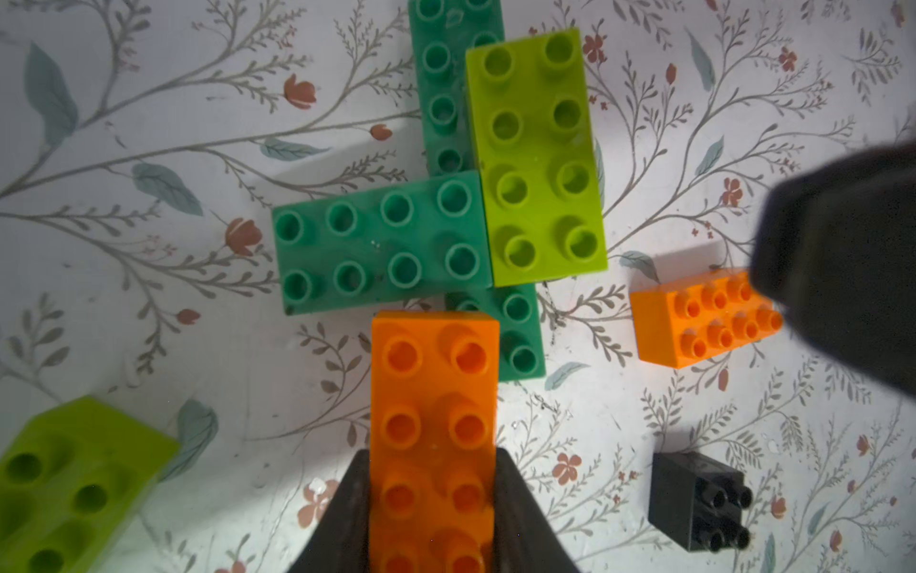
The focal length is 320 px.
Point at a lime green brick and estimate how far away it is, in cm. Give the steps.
Location: (526, 76)
Endpoints: (478, 164), (592, 150)
Apparent size = √((592 − 478)² + (164 − 150)²) = 115 px
True size ≈ 3.4 cm
Distance = focal length × true size ÷ apparent size = 320 × 3.4 ÷ 115 = 9.5 cm
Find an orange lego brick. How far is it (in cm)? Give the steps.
Location: (434, 351)
Endpoints: (370, 441), (494, 444)
Apparent size = √((494 − 370)² + (444 − 441)²) = 124 px
True size ≈ 2.8 cm
Distance = focal length × true size ÷ apparent size = 320 × 2.8 ÷ 124 = 7.2 cm
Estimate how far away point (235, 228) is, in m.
0.110
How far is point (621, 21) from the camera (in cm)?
15.0
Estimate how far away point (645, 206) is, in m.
0.151
